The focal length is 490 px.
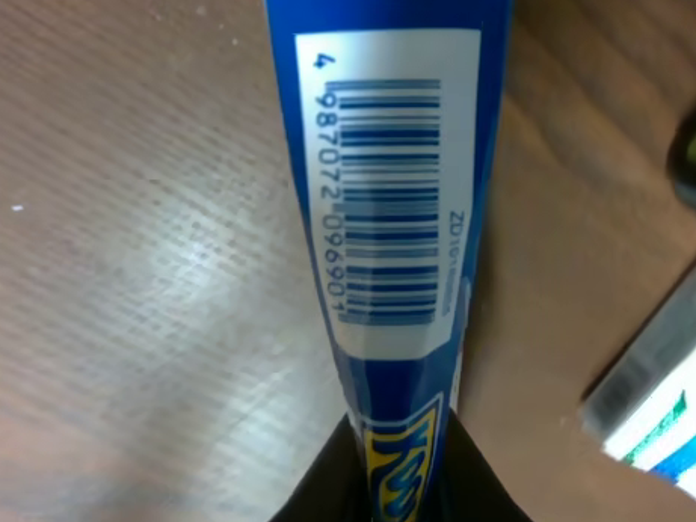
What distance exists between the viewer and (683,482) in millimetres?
169

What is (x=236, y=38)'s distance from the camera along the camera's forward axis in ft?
0.471

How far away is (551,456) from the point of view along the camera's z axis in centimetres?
20.0

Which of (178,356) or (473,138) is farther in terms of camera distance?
(178,356)

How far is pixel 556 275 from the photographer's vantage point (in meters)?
0.170

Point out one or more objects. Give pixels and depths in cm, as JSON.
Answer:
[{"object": "blue tube", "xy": [388, 213], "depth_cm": 5.9}]

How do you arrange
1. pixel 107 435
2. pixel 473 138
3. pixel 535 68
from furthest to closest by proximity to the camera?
1. pixel 107 435
2. pixel 535 68
3. pixel 473 138

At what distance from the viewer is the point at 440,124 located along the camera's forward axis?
5.7 cm

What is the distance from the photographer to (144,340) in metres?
0.179

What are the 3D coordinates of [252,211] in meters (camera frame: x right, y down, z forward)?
(-0.030, -0.016, 0.162)

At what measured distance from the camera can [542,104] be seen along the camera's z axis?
0.489 feet

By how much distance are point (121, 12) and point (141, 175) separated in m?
0.046

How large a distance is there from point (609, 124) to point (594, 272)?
2.05 inches

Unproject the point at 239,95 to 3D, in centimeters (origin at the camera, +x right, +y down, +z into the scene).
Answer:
(-3.2, -4.9, 14.9)

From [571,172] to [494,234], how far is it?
32 mm

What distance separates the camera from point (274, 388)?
0.612ft

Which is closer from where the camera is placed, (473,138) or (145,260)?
(473,138)
